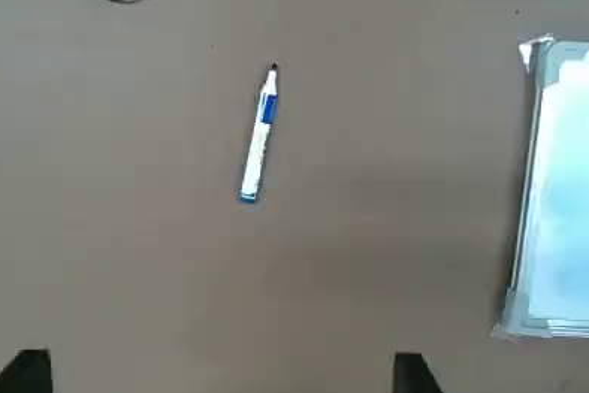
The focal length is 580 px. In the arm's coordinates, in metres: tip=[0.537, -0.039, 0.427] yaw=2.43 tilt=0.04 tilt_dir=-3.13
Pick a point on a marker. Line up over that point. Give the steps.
Marker: at (269, 93)
Where the gripper would land: (241, 183)
Offset right in the image ≈ 0.028 m
Offset up in the image ≈ 0.087 m
Image right, in the arm's axes = (cos(yaw), sin(yaw)) = (cos(2.43), sin(2.43)) = (-0.757, 0.653)
Image up, in the arm's axes = (-sin(yaw), cos(yaw)) = (-0.653, -0.757)
Move = offset right × image right + offset up × image up = 0.028 × (-0.757, 0.653) + 0.087 × (-0.653, -0.757) = (-0.078, -0.048) m
New position = tip + move = (0.537, -0.039) + (-0.078, -0.048) = (0.459, -0.087) m
Distance to move = √((-0.078)² + (-0.048)²) = 0.092 m
Lined up before moving (within 0.02 m)? 0.092 ≥ 0.02, so no
